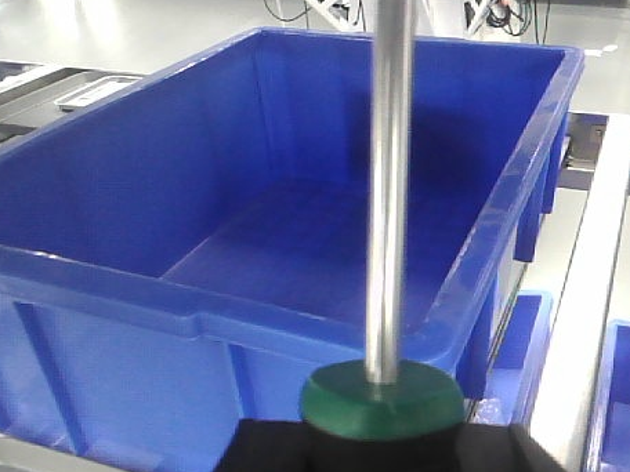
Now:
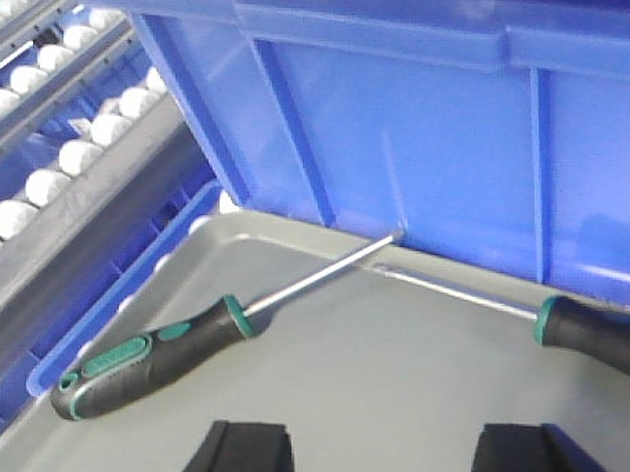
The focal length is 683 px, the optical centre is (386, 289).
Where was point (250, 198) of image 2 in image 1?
[11, 426]
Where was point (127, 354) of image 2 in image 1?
out of view
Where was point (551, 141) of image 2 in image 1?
[249, 394]
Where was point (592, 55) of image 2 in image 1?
[254, 338]
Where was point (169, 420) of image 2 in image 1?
out of view
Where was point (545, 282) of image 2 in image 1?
out of view
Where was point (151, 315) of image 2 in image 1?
out of view
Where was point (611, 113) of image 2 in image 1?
[284, 377]
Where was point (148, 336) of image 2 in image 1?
out of view
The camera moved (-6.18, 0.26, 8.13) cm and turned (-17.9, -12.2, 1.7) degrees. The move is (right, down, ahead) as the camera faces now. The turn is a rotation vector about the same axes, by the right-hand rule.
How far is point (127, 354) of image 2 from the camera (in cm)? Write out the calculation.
In image 1: out of view, so can't triangulate
Depth ≈ 36.1 cm
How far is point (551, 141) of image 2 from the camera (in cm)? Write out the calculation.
In image 1: (249, 394)
Lens distortion: small
With the camera's turn undone = (249, 394) rotated by (17.9, 12.2, -1.7) degrees = (397, 180)
Disparity in x = 397 − 551 = -154 px
Pixels from centre = 397 − 386 = 11 px
Depth = (focal length × move right − pixels from centre × move ahead) / disparity = (683 × (-6.18) − 11 × 8.13) / (-154) = (-4220.94 − 89.43) / (-154) = -4310.37 / (-154) = 28.0 cm
